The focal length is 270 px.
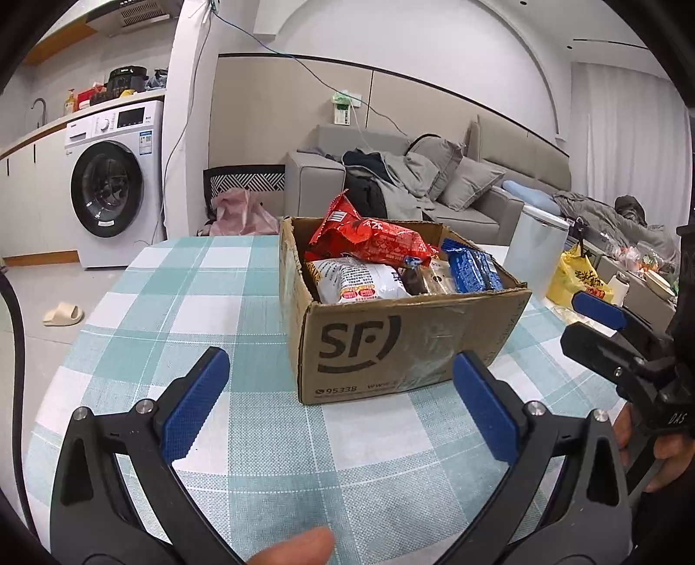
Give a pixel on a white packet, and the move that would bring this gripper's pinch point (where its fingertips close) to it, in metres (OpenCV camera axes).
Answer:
[356,283], offset (0.013, -0.026, 0.091)

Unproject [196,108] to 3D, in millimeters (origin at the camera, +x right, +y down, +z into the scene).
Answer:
(-937, -1071, 1306)

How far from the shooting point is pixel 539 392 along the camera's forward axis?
0.264m

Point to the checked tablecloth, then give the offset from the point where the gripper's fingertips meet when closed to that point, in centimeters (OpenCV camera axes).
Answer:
[182, 304], offset (-24.2, 1.3, 22.6)

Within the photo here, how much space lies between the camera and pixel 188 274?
0.432 metres

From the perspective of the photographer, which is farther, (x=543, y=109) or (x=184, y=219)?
(x=543, y=109)

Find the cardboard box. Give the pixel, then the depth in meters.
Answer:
[403, 347], 0.225 meters

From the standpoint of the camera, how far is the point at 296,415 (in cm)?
23.3

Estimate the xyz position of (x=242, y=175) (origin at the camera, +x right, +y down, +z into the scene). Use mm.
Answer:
(-814, -802, 2002)

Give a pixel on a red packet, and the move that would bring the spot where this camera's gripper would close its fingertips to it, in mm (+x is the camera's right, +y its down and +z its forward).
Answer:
[373,243], offset (30, -62, 111)

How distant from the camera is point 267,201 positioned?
215.2 cm

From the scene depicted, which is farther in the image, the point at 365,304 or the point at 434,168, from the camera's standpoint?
the point at 434,168

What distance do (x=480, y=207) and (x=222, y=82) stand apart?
243.1cm

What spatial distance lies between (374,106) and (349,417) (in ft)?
8.106

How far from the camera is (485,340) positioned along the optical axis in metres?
0.262

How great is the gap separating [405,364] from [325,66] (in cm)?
241.8

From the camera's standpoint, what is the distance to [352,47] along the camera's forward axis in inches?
67.30

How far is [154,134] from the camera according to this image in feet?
3.595

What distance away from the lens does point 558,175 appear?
2775 mm

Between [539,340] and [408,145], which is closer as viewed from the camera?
[539,340]

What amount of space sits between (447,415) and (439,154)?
1975 millimetres
